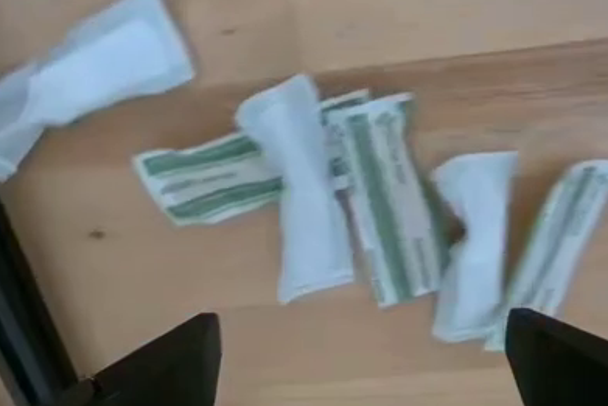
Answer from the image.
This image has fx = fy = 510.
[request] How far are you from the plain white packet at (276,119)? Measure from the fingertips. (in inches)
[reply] 3.5 inches
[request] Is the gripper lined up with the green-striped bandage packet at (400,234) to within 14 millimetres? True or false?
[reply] False
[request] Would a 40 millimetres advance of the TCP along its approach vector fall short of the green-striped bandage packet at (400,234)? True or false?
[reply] True
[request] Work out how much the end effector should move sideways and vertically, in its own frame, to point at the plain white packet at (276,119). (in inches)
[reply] 0.9 inches left; 1.4 inches up
